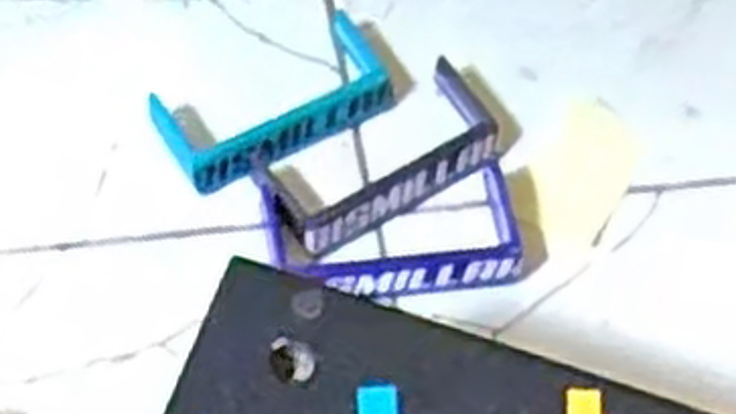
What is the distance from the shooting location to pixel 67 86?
0.647m

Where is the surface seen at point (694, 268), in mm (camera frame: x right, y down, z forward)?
(143, 27, 632)

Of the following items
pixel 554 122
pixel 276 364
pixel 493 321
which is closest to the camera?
pixel 276 364

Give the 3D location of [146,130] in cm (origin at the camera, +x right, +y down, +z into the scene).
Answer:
(-9.9, -3.4, 63.3)

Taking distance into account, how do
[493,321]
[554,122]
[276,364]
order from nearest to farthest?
[276,364] < [493,321] < [554,122]

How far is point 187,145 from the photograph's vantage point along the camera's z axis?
0.626 m

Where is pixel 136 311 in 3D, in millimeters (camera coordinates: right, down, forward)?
(-98, 44, 593)

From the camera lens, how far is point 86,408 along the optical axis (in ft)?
1.862

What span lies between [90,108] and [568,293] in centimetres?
23.0

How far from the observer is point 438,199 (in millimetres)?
630

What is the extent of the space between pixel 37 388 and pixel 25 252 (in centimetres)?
6.5

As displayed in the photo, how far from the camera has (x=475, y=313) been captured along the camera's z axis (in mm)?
601

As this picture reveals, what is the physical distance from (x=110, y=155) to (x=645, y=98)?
250mm

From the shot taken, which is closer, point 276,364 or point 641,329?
point 276,364

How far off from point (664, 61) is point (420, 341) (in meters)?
0.290

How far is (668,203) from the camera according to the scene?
64.6 centimetres

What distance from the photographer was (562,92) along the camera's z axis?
672 mm

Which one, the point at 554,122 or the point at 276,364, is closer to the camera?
the point at 276,364

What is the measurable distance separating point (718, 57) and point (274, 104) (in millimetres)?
215

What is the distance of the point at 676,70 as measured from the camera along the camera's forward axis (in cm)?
68.5

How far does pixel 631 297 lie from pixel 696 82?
12.2 cm

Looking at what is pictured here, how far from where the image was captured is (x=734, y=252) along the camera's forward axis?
0.636 meters

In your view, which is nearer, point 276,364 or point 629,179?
point 276,364
